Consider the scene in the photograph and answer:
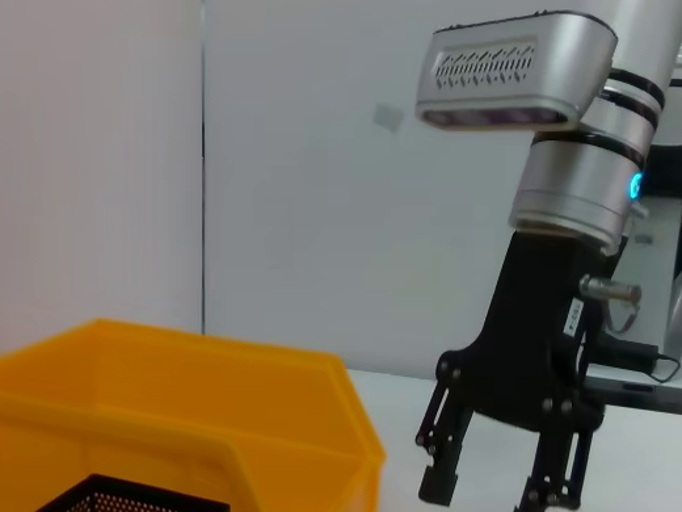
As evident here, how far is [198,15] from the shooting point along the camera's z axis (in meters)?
0.816

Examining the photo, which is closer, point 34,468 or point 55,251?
point 34,468

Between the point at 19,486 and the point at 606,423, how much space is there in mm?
498

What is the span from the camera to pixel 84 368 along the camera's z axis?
0.539m

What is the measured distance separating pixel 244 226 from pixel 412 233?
0.181 m

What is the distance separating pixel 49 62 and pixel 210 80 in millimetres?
243

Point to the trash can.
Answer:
[151,412]

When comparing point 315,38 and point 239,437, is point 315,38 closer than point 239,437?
No

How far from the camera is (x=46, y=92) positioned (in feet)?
1.985

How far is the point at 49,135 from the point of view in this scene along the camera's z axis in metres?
0.613

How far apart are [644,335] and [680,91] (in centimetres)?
74.9

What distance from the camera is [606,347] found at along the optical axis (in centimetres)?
244.9

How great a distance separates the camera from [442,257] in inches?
31.57

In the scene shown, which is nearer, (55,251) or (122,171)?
(55,251)

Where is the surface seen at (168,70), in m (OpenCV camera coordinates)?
(-0.164, -0.177, 0.769)

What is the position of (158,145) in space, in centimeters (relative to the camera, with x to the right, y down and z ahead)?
(-17.3, -10.5, 76.1)

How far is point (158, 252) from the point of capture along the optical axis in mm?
780

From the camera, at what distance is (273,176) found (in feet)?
2.733
